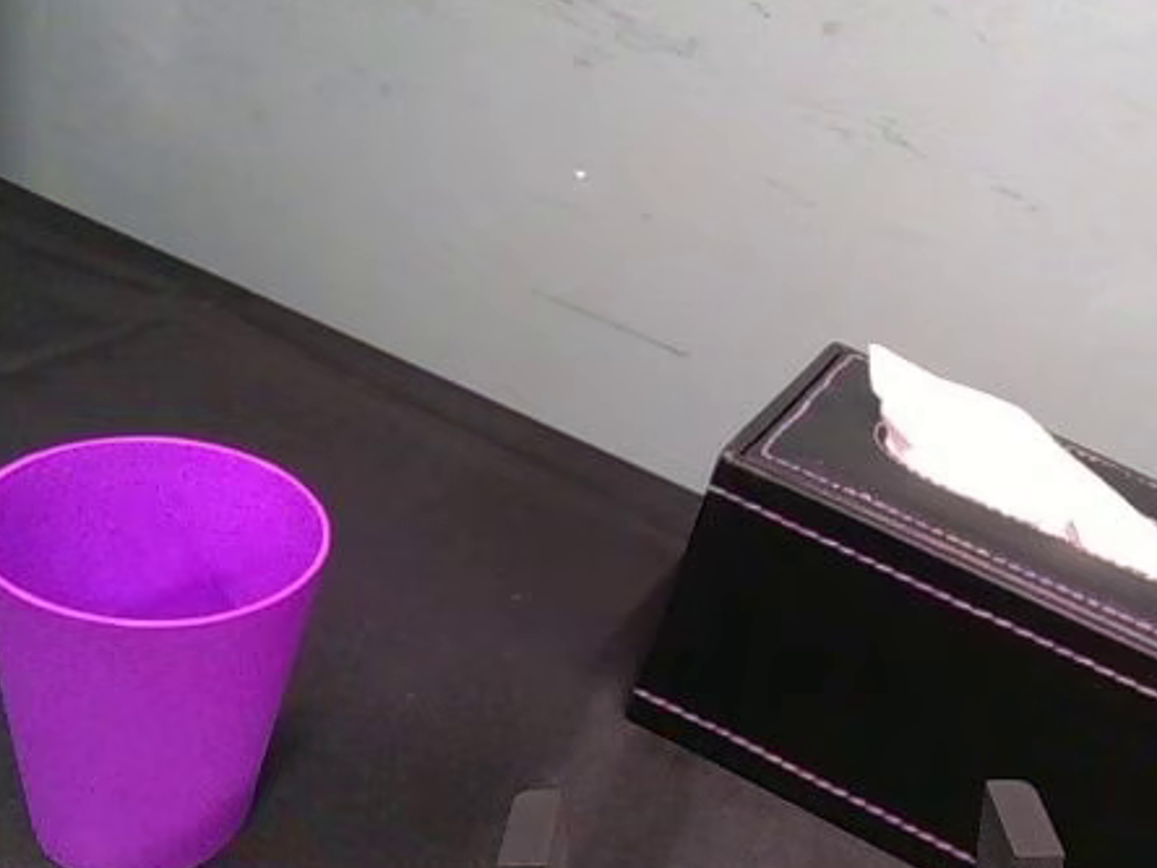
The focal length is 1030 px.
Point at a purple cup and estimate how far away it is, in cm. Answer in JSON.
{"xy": [144, 564], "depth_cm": 23.4}
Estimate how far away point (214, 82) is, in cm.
75.0
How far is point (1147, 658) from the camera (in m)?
0.247
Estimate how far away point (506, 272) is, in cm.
72.7
